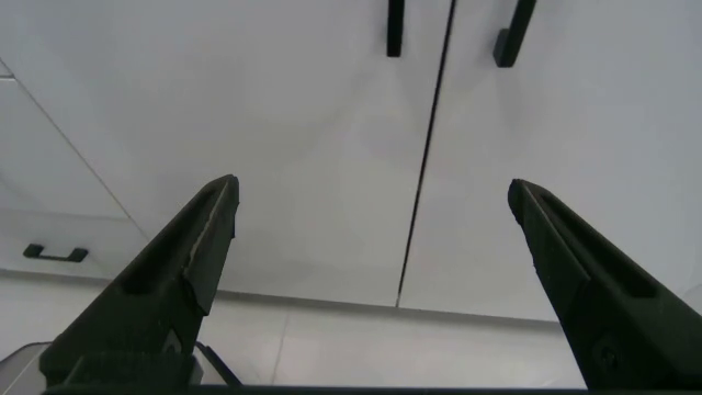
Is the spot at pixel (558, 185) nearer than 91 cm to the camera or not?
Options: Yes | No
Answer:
Yes
